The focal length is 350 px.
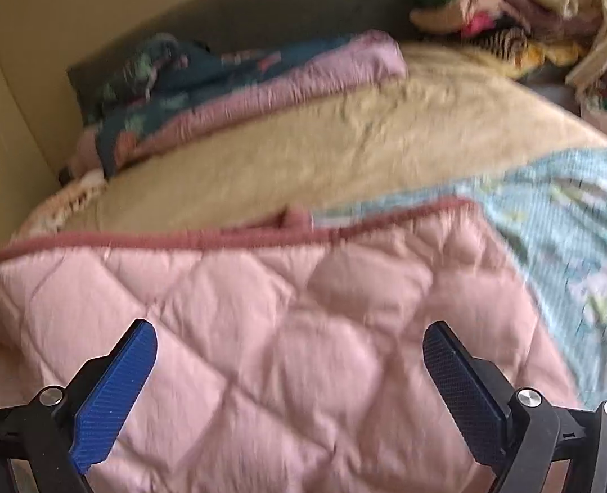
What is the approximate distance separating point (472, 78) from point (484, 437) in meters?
0.984

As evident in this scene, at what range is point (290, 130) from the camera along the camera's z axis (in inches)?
34.86

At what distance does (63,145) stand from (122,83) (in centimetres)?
143.8

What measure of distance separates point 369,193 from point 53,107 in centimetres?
261.3

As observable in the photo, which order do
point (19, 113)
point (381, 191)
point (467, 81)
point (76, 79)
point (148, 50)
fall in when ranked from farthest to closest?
1. point (19, 113)
2. point (76, 79)
3. point (148, 50)
4. point (467, 81)
5. point (381, 191)

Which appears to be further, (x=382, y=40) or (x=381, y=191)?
(x=382, y=40)

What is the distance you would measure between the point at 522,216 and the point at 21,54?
10.070 feet

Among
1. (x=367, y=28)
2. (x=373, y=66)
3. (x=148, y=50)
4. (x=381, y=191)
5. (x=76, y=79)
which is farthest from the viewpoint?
(x=76, y=79)

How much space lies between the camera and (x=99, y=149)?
122.8 centimetres

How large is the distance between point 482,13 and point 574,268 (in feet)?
4.283

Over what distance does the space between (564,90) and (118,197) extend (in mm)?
1753

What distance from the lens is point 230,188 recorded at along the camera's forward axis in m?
0.712

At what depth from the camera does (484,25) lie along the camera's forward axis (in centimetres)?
105.6

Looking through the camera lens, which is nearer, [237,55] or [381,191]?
[381,191]

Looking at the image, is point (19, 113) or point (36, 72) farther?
point (19, 113)

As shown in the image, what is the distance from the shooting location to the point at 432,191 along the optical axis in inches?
18.92

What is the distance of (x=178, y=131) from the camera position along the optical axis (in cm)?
110.4

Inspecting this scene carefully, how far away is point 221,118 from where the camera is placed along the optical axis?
3.557 feet

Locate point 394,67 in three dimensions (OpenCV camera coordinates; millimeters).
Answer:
(301, -579, 988)

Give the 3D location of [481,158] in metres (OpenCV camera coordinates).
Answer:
(0.299, -0.142, 0.508)

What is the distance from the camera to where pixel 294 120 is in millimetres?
956

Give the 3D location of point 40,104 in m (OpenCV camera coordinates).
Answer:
(-2.021, -1.075, 1.916)

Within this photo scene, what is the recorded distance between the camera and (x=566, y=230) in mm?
326
